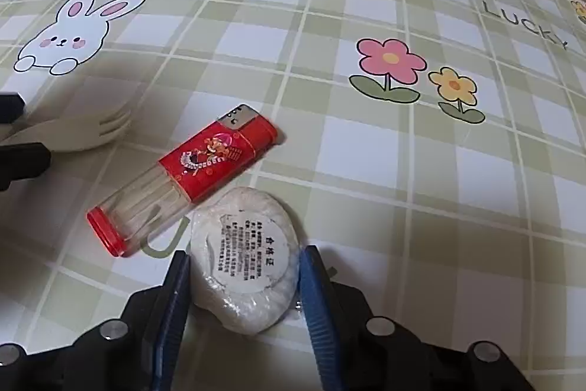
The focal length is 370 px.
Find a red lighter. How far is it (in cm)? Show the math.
Position in the image: (186, 178)
Edges: (99, 241), (268, 119)
Size in pixels = sqrt((268 - 99)^2 + (241 - 119)^2) = 208 px
Real size: about 8.5 cm
Distance from the camera = focal length * real size / size in pixels = 370 * 8.5 / 208 = 15.1 cm
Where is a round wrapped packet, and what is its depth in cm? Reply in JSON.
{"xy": [245, 258], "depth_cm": 11.6}
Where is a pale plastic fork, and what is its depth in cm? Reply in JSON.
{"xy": [86, 133], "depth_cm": 16.2}
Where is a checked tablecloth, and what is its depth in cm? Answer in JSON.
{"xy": [453, 207], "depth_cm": 13.8}
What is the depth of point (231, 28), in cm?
20.6
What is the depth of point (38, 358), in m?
0.068
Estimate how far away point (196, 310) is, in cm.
12.2
